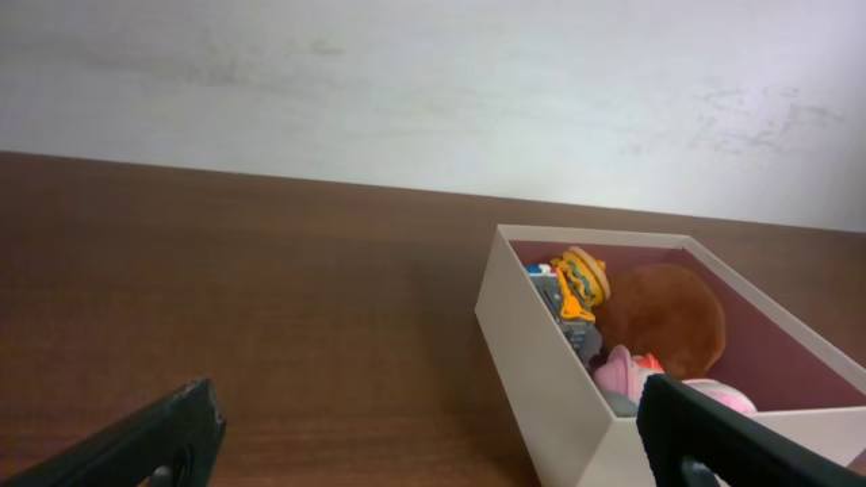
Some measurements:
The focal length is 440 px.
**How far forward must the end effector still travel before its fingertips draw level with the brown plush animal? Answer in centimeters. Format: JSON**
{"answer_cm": 20.6}

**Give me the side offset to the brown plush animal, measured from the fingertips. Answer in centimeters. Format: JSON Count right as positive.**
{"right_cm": 17.5}

